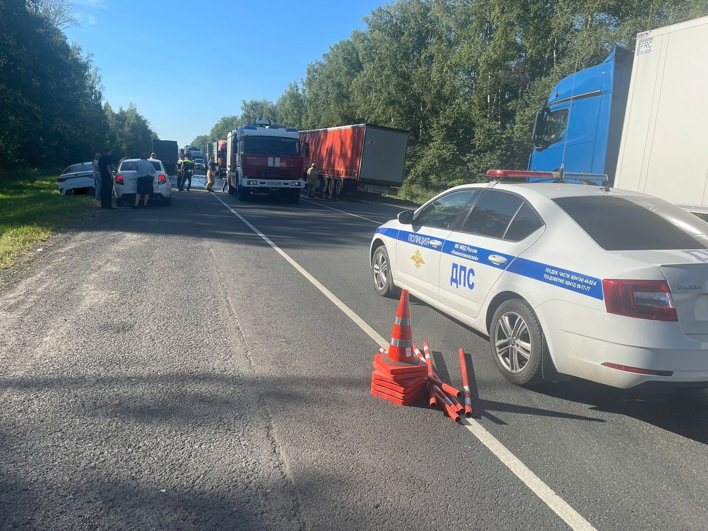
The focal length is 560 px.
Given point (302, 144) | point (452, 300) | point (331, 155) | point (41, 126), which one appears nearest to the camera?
point (452, 300)

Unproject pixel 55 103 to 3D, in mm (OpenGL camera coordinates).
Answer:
(-22356, 12140, -41969)

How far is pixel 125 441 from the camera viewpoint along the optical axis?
3.49 metres

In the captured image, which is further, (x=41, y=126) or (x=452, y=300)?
(x=41, y=126)

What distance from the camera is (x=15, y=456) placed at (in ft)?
10.7

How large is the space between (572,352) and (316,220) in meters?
13.4

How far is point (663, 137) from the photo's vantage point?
8578mm

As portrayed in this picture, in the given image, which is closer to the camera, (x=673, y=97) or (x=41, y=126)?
(x=673, y=97)

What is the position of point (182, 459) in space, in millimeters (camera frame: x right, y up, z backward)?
(-1012, -1142, -3307)

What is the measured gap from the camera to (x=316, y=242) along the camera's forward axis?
40.5 feet

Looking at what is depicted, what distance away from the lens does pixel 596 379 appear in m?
3.86

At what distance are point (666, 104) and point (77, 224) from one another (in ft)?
42.6

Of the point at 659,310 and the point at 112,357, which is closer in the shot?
the point at 659,310

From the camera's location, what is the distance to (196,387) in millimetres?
4332

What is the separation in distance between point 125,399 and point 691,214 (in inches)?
187

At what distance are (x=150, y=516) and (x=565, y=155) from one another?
10.5 meters

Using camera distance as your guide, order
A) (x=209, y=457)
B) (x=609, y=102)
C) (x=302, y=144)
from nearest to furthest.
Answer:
(x=209, y=457) < (x=609, y=102) < (x=302, y=144)

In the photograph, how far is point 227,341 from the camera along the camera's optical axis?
545 cm

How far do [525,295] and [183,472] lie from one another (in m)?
2.76

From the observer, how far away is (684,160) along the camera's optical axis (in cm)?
820

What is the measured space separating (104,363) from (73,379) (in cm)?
38

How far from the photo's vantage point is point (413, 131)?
4225 centimetres

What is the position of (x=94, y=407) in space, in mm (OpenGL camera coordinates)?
(-1819, -994, -3932)
